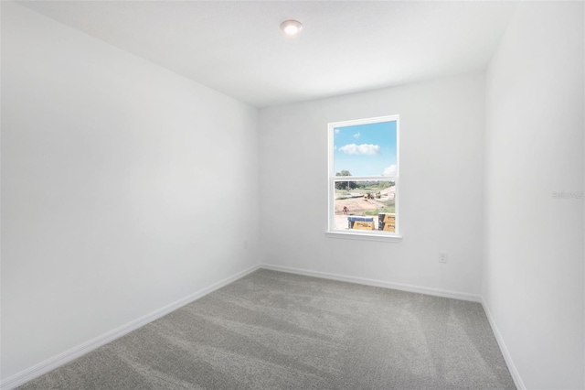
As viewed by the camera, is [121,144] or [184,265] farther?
[184,265]

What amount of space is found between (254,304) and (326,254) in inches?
48.9

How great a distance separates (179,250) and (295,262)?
1664 mm

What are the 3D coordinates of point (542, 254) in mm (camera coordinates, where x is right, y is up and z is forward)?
(1270, -304, 1443)

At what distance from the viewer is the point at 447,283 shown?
3.17m

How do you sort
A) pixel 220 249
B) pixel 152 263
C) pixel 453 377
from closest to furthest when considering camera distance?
pixel 453 377 < pixel 152 263 < pixel 220 249

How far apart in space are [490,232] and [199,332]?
109 inches

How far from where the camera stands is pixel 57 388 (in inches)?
71.2

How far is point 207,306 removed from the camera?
3.00 meters

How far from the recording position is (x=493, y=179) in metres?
2.51

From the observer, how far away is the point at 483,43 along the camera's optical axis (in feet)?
7.75

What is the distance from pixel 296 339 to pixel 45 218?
6.74ft

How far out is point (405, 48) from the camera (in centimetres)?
241

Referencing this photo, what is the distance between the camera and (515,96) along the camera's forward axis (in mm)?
1887

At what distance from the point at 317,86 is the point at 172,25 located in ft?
5.62

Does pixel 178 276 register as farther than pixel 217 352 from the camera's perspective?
Yes

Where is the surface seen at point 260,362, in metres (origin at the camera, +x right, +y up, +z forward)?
(-0.23, -1.21, 2.04)

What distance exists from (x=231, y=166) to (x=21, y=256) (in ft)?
7.47

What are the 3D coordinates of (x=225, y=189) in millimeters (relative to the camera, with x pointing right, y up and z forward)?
(-867, 65, 3664)

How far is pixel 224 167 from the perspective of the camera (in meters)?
3.63

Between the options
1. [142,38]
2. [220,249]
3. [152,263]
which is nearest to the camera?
[142,38]

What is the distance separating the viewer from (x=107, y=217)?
2.33 meters

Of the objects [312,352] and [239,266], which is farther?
[239,266]
